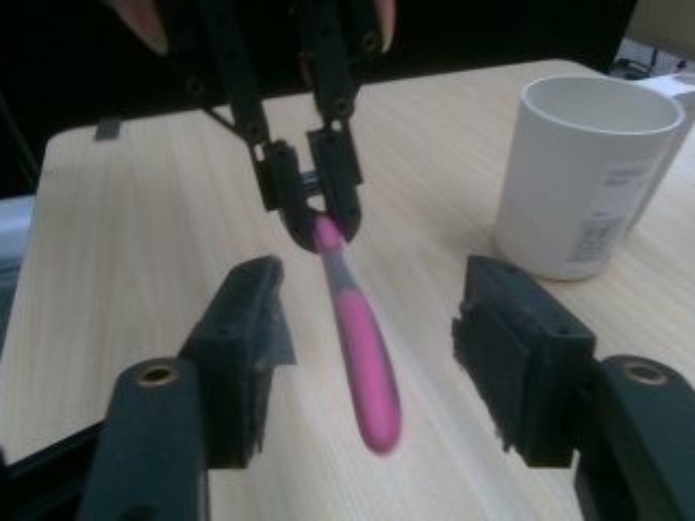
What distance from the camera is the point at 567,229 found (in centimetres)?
25.7

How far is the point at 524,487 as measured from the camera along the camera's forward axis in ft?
0.629

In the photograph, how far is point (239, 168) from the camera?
37.9 centimetres

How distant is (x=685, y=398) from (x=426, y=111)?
44.0 cm

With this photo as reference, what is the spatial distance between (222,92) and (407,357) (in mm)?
154

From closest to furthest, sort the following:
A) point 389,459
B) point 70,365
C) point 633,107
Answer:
1. point 389,459
2. point 70,365
3. point 633,107

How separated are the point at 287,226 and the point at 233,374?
0.332 ft

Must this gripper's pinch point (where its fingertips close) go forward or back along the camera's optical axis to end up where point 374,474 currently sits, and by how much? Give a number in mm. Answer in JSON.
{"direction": "forward", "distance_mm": 82}

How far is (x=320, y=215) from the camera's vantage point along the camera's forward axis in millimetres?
172

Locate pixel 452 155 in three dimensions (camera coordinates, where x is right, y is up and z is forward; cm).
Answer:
(8.8, 8.9, 40.2)

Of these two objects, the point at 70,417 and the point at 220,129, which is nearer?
the point at 70,417

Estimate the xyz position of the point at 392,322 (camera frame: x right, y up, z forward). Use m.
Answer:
(0.024, -0.034, 0.257)

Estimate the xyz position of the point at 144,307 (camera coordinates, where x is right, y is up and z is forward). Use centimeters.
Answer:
(-11.5, -2.6, 26.2)

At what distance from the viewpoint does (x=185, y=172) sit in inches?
14.70

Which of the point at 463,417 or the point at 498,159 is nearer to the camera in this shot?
the point at 463,417

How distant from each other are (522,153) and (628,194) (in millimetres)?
55

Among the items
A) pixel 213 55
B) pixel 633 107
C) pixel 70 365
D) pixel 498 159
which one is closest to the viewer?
pixel 213 55

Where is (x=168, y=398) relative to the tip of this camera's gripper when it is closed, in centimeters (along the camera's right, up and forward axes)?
(-2.8, -0.9, -5.3)

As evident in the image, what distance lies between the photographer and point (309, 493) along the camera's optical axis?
18.8 centimetres

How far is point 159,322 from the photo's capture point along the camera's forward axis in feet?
0.834

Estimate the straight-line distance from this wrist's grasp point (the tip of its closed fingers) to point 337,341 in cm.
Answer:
13.9

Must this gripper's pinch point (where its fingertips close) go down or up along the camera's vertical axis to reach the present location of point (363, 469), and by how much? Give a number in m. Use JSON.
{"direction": "down", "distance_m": 0.079}

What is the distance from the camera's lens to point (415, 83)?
52.5 cm

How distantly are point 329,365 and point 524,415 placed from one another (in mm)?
163

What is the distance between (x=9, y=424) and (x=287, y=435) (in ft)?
0.419

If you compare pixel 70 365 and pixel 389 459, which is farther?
pixel 70 365

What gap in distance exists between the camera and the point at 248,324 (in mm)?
73
